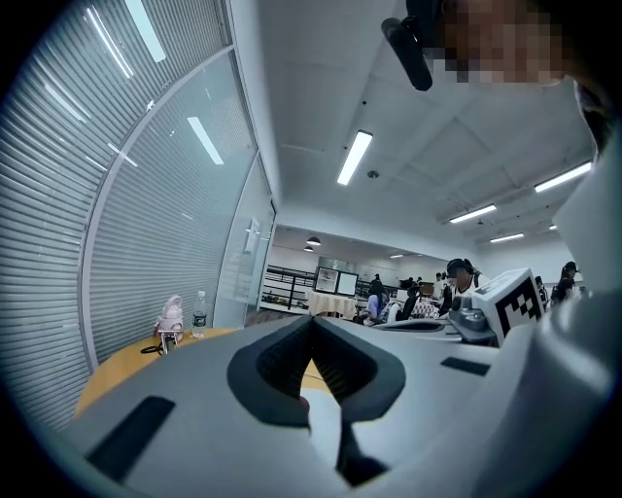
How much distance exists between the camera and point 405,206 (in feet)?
12.816

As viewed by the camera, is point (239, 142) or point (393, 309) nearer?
point (239, 142)

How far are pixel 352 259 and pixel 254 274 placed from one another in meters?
3.335

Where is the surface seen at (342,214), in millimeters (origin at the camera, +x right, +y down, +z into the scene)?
(828, -831, 3675)

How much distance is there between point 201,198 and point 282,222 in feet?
8.820

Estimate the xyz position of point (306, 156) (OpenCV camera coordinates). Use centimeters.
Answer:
(-8.3, -198.1, 290.5)

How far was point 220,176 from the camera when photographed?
3.011 feet

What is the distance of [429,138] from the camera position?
1.793 metres

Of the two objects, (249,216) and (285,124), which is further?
(285,124)

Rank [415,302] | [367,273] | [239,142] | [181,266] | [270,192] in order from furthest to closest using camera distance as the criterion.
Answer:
[367,273] > [270,192] > [415,302] > [239,142] > [181,266]

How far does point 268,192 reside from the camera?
2311 millimetres

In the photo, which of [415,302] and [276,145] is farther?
[276,145]

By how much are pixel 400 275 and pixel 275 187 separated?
503.6 centimetres

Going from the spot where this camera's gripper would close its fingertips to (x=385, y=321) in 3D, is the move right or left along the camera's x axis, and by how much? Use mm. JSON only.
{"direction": "right", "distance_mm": 965}

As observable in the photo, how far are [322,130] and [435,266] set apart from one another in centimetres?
582.0

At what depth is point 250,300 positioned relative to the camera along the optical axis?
249.4cm

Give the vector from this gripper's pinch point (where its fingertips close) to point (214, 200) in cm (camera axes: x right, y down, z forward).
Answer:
(-70.7, -38.7, 82.0)

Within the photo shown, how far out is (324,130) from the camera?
2233 mm

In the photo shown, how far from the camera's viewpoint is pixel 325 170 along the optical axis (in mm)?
3307

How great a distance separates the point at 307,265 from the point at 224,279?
358.8 cm

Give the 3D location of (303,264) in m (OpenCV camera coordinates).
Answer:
(-0.223, 0.577, 4.799)

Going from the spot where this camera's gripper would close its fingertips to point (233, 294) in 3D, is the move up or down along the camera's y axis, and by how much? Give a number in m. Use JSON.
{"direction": "down", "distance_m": 0.529}

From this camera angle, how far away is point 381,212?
3803 mm

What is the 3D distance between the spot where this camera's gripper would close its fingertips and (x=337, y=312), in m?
2.542

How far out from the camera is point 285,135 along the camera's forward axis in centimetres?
223.9

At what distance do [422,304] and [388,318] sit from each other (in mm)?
1628

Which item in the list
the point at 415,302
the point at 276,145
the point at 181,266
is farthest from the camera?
the point at 276,145
